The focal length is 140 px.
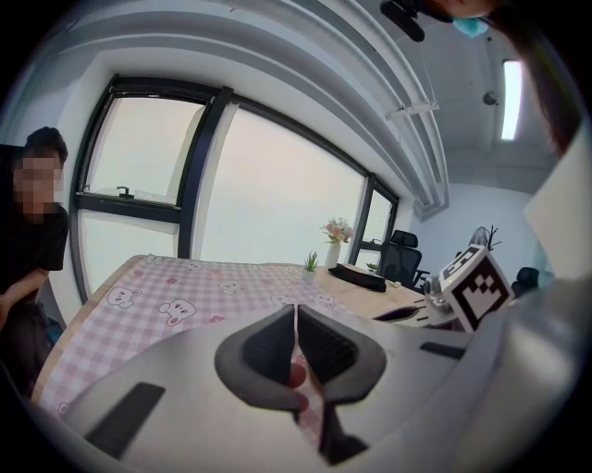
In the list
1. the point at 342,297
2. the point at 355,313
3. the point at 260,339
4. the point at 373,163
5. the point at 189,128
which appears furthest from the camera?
the point at 373,163

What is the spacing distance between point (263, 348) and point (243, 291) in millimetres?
405

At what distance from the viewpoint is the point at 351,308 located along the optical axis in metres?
0.46

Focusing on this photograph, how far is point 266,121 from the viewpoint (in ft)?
2.92

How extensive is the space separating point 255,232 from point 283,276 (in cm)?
54.8

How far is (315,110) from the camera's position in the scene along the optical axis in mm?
771

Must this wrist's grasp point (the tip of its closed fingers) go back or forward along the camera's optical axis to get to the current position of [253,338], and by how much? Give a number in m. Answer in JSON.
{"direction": "back", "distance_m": 0.048}

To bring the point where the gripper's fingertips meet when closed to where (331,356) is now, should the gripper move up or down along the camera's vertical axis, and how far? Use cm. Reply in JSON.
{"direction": "down", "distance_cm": 1.7}

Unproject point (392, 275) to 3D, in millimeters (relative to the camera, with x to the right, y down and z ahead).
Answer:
(1158, 475, 1454)

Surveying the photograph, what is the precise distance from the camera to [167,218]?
676mm

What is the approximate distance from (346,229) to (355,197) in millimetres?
976

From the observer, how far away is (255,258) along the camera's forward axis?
3.601ft

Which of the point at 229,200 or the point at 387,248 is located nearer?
the point at 229,200

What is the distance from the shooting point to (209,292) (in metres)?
0.36

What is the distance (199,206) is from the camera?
80.7 centimetres

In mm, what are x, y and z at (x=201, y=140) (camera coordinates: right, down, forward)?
(-568, -573, 643)

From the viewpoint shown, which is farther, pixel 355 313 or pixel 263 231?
pixel 263 231

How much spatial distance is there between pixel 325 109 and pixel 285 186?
0.64 meters

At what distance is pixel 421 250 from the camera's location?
7.635 feet

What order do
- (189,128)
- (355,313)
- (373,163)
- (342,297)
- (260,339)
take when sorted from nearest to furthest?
1. (260,339)
2. (355,313)
3. (342,297)
4. (189,128)
5. (373,163)

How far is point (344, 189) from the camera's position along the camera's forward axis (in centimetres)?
143.1

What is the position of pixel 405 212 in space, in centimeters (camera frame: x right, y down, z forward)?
(176.0, -39.4, 189.9)

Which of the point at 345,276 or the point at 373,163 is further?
the point at 373,163

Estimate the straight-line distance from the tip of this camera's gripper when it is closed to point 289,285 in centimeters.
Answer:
46.9

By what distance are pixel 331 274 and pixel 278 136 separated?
1093 millimetres

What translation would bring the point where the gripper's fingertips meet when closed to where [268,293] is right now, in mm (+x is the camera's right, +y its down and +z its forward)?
(-102, 141, 342)

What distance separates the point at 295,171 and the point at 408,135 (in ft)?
3.69
